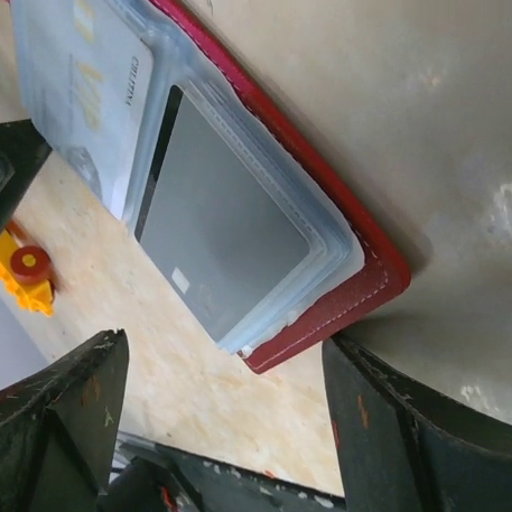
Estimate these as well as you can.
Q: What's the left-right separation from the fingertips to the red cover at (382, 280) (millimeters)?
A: 38 mm to the right
